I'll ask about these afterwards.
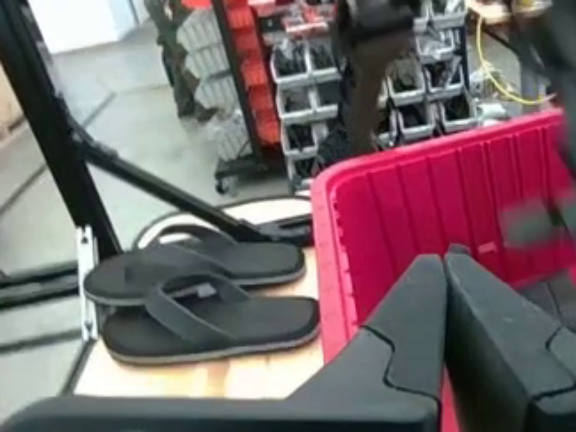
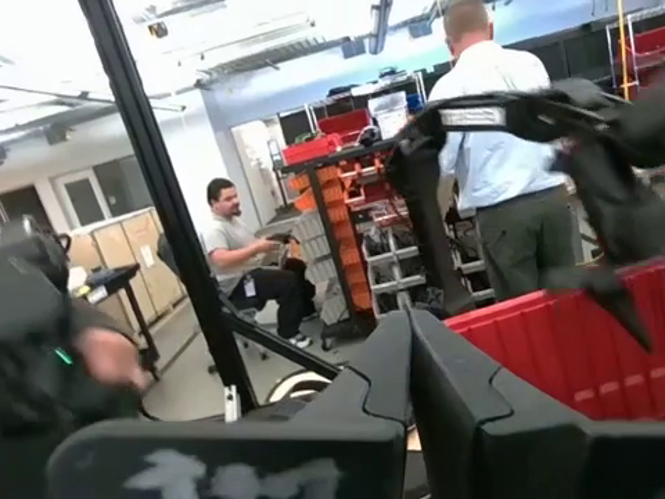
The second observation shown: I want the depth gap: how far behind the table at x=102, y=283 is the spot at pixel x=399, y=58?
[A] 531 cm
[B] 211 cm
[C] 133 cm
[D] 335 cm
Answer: [B] 211 cm
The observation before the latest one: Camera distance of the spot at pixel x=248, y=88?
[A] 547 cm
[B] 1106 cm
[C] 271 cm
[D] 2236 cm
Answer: [C] 271 cm
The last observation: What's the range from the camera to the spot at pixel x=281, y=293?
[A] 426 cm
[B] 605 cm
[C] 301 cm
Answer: [C] 301 cm
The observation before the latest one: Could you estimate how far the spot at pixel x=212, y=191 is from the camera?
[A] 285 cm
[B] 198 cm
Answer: [A] 285 cm
